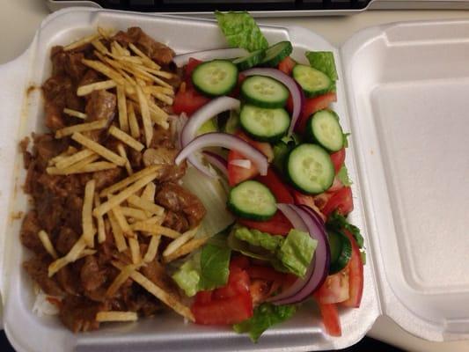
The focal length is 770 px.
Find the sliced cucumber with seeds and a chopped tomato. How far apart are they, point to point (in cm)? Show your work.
Sliced cucumber with seeds: at (310, 169), depth ≈ 51.3 cm
Chopped tomato: at (355, 275), depth ≈ 50.7 cm
Gap across the image ≈ 7.6 cm
Depth gap = 51.3 − 50.7 = 0.6 cm
Total distance = √(gap across the image² + depth gap²) = √(7.6² + 0.6²) = 7.6 cm
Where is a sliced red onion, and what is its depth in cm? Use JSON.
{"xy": [317, 260], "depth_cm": 48.7}
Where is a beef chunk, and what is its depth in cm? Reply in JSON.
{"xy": [181, 202], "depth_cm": 49.9}
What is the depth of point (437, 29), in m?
0.630
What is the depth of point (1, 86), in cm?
52.5
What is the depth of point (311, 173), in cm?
51.1
